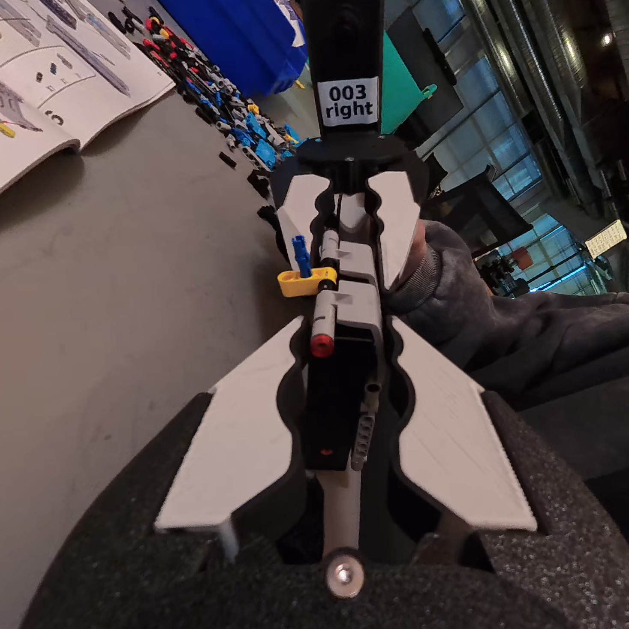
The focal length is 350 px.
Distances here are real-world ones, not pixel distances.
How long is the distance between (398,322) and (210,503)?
0.085 m

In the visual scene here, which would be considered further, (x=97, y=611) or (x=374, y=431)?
(x=374, y=431)

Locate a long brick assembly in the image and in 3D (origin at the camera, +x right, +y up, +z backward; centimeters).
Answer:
(350,297), at (1.4, 0.5, -13.1)

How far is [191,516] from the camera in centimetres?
6.2

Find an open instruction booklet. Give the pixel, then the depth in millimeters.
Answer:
(27,74), 205 millimeters

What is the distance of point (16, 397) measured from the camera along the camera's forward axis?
0.122 meters

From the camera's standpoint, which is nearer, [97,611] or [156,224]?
[97,611]

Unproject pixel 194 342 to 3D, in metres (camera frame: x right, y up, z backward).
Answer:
(-0.062, -0.017, -0.190)

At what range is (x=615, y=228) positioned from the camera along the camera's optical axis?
3.126 metres

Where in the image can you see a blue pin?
(301, 252)

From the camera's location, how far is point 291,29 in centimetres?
44.7

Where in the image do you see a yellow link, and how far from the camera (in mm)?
[303, 281], 141 mm

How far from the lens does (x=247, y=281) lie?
0.857 feet

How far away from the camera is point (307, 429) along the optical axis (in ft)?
0.490

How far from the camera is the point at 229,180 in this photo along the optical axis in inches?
13.22

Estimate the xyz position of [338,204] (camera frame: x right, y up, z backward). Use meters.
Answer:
(0.018, 0.072, -0.245)

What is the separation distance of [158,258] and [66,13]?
208 mm

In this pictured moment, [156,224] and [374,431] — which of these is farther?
[374,431]

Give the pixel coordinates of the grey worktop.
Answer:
(94, 319)

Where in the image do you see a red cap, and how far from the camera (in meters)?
(322, 344), 0.114 meters

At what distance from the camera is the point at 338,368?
128 mm

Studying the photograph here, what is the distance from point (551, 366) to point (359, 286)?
331 millimetres
